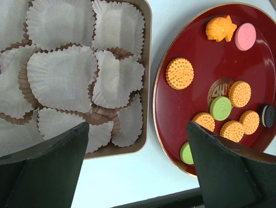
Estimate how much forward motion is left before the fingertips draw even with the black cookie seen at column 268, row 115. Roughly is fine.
about 4 inches
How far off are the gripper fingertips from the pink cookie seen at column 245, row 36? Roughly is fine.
about 11 inches
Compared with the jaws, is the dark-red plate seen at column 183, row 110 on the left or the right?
right
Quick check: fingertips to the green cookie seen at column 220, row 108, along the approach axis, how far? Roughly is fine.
about 4 inches
